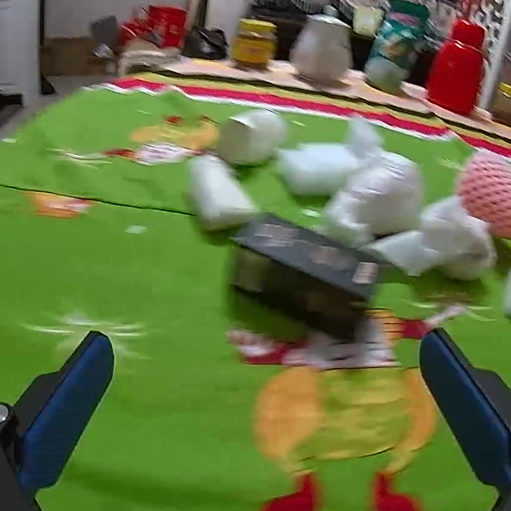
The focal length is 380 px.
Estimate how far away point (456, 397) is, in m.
0.085
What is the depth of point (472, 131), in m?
0.684
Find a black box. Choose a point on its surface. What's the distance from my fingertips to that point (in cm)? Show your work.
Where the fingertips would meet: at (266, 327), depth ≈ 13.1 cm
Black box: at (300, 272), depth ≈ 19.8 cm
Forward = object depth − fingertip depth = 19.8 − 13.1 = 6.7 cm
Right of the fingertips ≈ 1.8 cm
Down from the fingertips ≈ -1.2 cm
Total distance = √(forward² + right² + down²) = √(6.7² + 1.8² + (-1.2)²) = 7.0 cm
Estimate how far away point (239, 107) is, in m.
0.529
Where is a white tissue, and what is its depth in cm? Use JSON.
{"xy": [223, 204], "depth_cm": 26.6}
